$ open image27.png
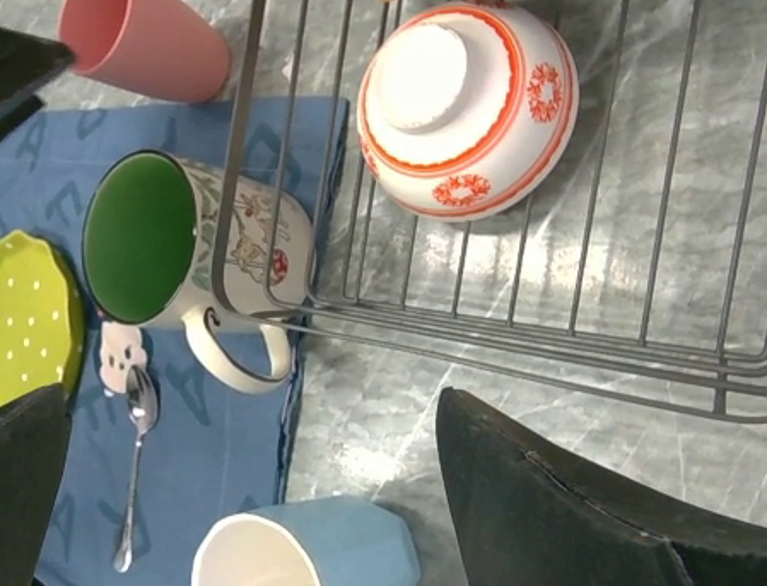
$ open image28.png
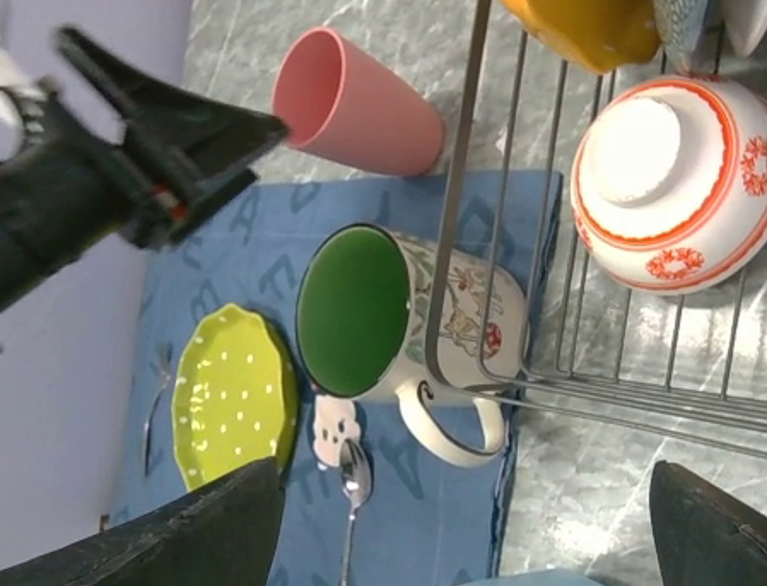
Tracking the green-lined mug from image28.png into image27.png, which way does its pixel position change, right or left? left
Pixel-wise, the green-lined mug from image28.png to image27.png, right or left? left
